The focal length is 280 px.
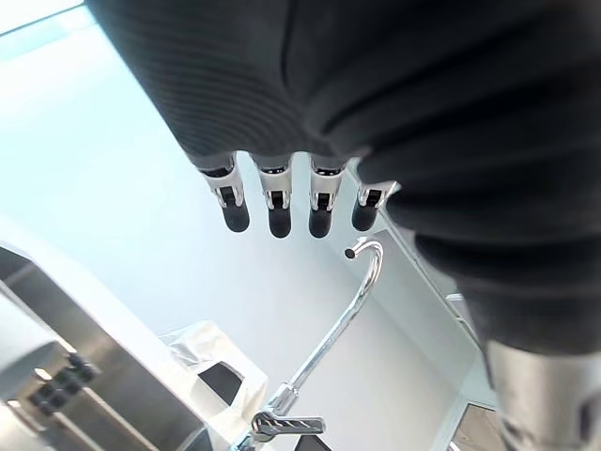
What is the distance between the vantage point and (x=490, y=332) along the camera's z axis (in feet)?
0.310

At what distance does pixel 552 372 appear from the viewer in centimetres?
8.7

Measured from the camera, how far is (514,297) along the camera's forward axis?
71mm

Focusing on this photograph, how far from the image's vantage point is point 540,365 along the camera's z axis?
0.087m

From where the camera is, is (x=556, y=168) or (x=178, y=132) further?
(x=178, y=132)

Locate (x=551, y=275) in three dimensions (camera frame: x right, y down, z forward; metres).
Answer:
(0.053, 0.009, 0.062)

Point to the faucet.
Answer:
(377,263)

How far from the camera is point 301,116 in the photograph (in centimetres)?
7.0

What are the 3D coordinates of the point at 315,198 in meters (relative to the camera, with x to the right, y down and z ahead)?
(0.004, -0.022, 0.178)

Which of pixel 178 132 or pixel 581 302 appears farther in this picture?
pixel 178 132

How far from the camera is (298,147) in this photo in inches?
3.59

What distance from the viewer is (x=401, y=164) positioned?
6.4 cm

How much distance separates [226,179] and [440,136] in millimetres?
115

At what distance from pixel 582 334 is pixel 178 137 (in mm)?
124

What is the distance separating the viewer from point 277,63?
0.060 m

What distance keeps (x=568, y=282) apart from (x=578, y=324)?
0.017 metres

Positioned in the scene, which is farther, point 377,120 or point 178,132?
point 178,132

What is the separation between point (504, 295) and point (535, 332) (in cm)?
1.7
